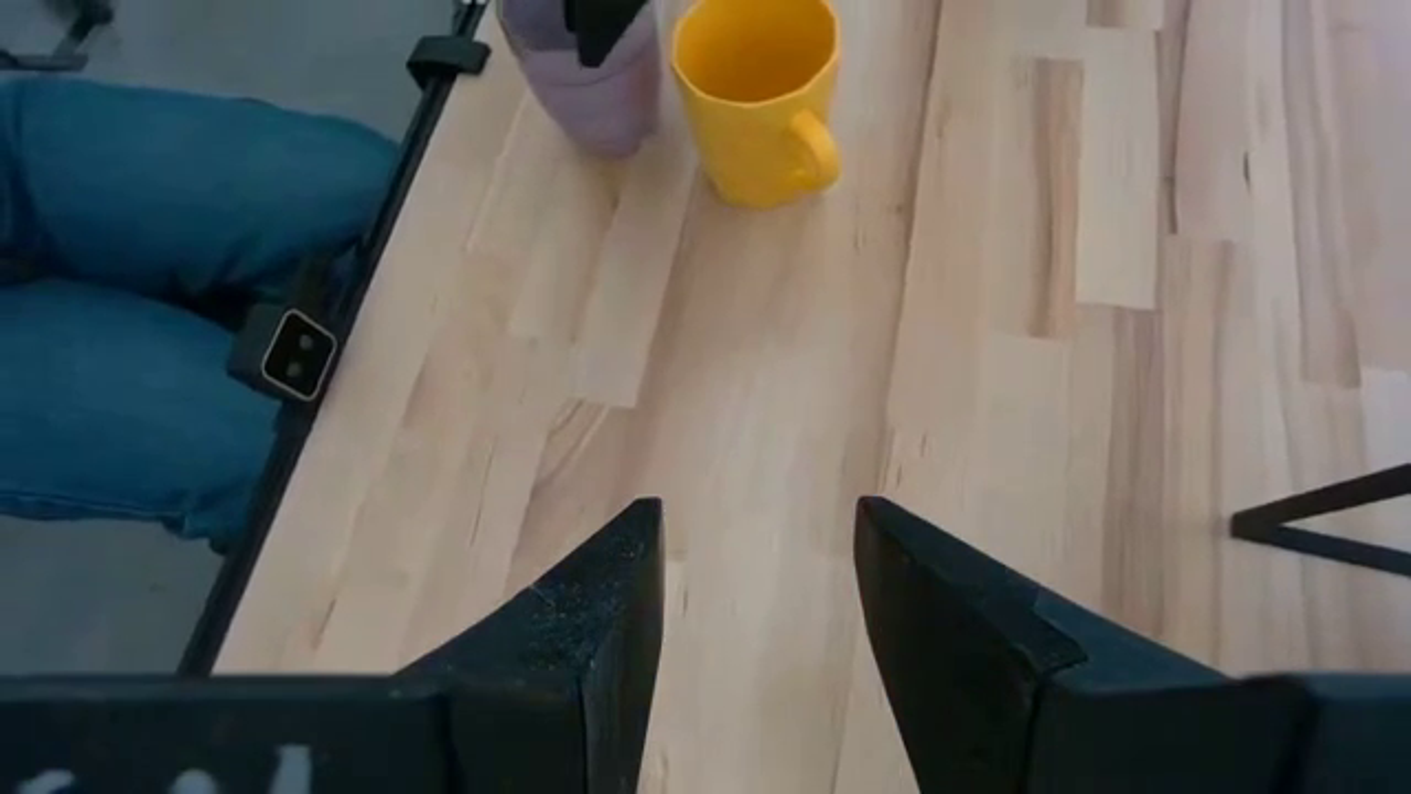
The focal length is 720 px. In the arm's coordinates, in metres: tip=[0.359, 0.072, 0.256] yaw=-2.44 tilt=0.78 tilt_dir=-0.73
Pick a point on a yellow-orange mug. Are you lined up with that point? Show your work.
Yellow-orange mug: at (757, 45)
Where the gripper would land if it went straight down: (792, 654)
Offset right in the image ≈ -0.002 m
Offset up in the image ≈ 0.332 m
Image right, in the arm's axes = (cos(yaw), sin(yaw)) = (cos(-2.44), sin(-2.44)) = (-0.764, -0.645)
Image up, in the arm's axes = (-sin(yaw), cos(yaw)) = (0.645, -0.764)
Move = offset right × image right + offset up × image up = -0.002 × (-0.764, -0.645) + 0.332 × (0.645, -0.764) = (0.216, -0.252) m
Goal = tip + move = (0.359, 0.072) + (0.216, -0.252) = (0.575, -0.180) m
Length of the move = √(0.216² + (-0.252)²) = 0.332 m
Lined up (within 0.02 m)? 0.332 ≥ 0.02, so no
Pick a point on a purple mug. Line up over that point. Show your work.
Purple mug: at (600, 100)
Where the gripper would land if it went straight down: (792, 654)
Offset right in the image ≈ -0.096 m
Offset up in the image ≈ 0.305 m
Image right, in the arm's axes = (cos(yaw), sin(yaw)) = (cos(-2.44), sin(-2.44)) = (-0.764, -0.645)
Image up, in the arm's axes = (-sin(yaw), cos(yaw)) = (0.645, -0.764)
Move = offset right × image right + offset up × image up = -0.096 × (-0.764, -0.645) + 0.305 × (0.645, -0.764) = (0.270, -0.171) m
Goal = tip + move = (0.359, 0.072) + (0.270, -0.171) = (0.629, -0.099) m
Length of the move = √(0.270² + (-0.171)²) = 0.320 m
Lined up before moving (within 0.02 m)? 0.320 ≥ 0.02, so no
